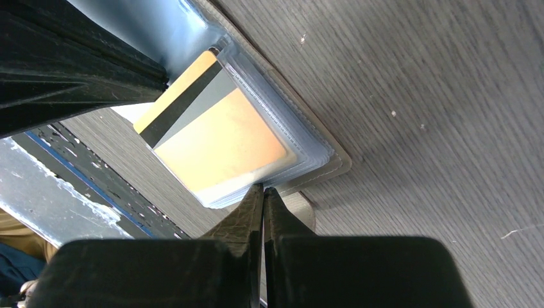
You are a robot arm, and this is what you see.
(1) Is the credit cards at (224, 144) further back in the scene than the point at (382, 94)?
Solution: Yes.
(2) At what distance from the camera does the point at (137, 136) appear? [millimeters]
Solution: About 193 millimeters.
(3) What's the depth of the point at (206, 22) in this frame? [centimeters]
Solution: About 11.3 centimeters.
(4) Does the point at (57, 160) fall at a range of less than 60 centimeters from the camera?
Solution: Yes.
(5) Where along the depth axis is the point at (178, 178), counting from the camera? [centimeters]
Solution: About 16.8 centimeters.
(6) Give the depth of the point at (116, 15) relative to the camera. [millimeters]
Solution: About 125 millimeters.
